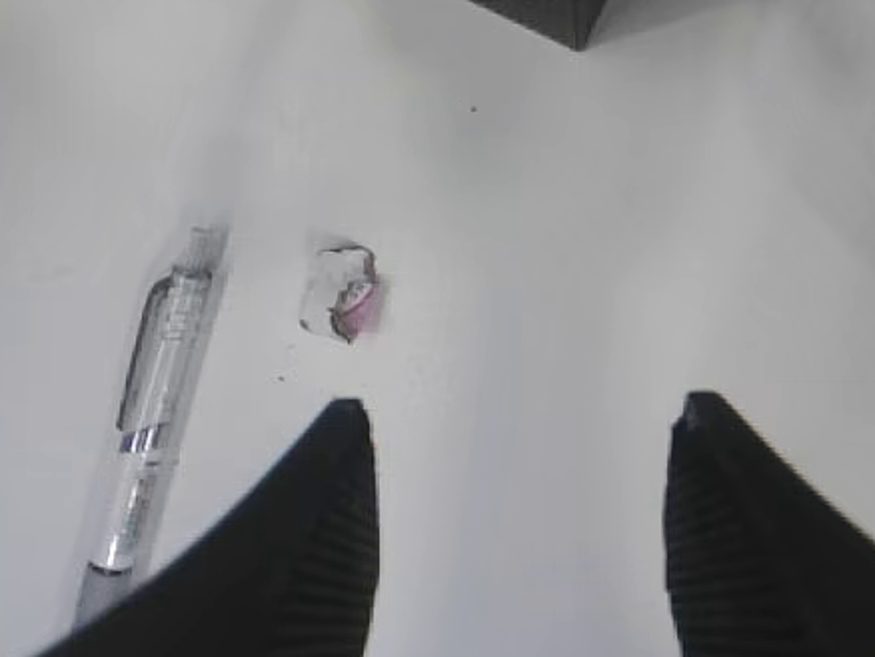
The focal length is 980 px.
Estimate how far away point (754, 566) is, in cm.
8.4
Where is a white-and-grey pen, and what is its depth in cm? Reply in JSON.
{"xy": [176, 306], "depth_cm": 26.6}
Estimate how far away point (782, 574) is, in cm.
7.9
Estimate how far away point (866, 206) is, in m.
0.263
